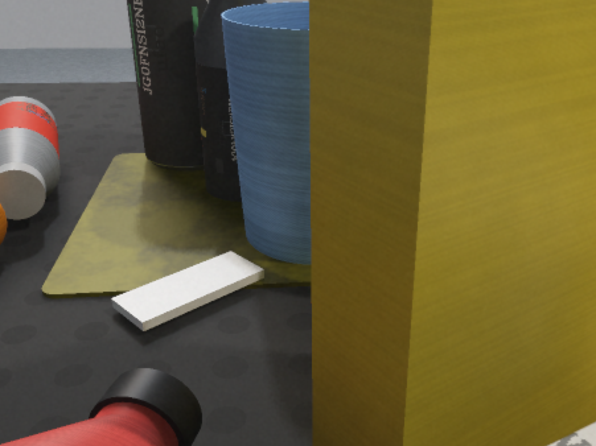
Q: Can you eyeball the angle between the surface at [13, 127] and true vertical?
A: around 87°
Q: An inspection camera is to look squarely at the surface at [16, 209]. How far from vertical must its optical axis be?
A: around 90°
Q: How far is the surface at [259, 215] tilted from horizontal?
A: around 87°
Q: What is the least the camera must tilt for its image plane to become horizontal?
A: around 65°
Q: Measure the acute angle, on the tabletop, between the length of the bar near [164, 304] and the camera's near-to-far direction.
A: around 49°
